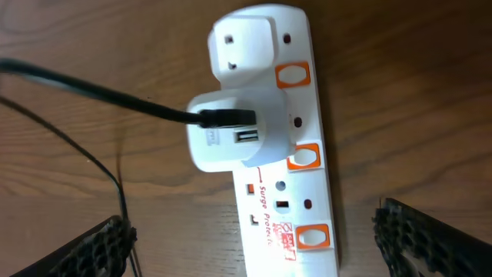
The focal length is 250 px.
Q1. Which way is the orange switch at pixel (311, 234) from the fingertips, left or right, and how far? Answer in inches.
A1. right: 1.8

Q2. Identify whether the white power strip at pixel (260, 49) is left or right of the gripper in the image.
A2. right

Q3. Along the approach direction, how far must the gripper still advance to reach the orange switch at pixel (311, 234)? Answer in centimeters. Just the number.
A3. 5.1

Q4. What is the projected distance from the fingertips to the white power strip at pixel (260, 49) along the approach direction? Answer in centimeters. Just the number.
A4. 9.9

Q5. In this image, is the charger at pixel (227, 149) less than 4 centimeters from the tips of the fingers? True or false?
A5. false

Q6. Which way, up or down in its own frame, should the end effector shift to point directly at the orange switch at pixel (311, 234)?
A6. down

